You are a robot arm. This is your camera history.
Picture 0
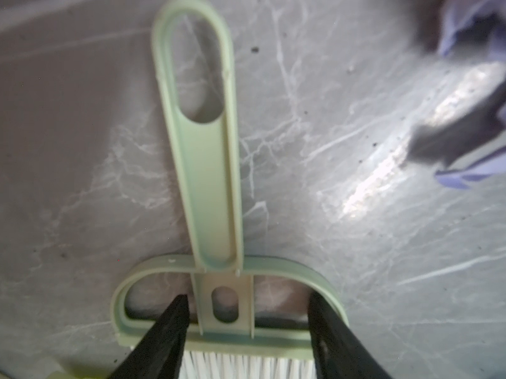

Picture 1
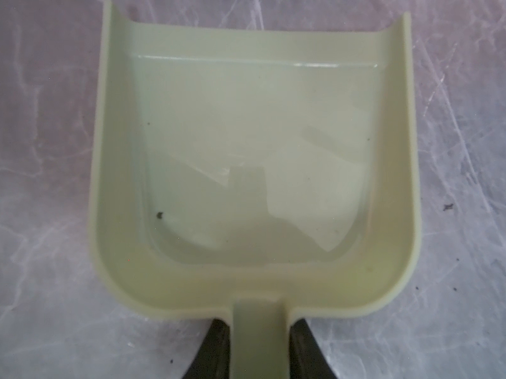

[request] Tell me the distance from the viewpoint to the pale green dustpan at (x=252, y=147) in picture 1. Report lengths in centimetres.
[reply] ~9.9 cm.
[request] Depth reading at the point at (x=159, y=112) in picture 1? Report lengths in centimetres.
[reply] ~9.8 cm.
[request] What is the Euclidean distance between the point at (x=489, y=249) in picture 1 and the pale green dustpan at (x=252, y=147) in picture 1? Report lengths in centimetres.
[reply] ~12.8 cm.
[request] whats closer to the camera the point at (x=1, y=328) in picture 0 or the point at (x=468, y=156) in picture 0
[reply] The point at (x=468, y=156) in picture 0.
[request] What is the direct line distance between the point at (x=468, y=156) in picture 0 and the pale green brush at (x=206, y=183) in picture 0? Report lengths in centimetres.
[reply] ~8.3 cm.
